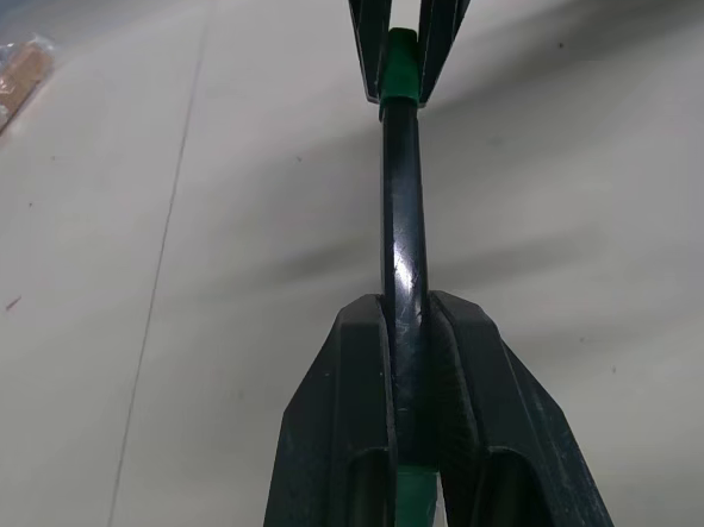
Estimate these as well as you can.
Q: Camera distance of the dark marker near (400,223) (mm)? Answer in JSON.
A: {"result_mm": 101}
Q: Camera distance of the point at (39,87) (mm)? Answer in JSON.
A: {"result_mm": 484}
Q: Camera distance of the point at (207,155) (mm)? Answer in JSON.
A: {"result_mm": 305}
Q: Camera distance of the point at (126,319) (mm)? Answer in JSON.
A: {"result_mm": 257}
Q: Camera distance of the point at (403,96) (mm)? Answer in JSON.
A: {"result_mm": 116}
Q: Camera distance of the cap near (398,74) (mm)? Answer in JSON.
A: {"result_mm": 117}
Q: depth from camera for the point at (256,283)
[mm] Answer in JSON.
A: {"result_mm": 232}
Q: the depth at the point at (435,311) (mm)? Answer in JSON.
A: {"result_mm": 86}
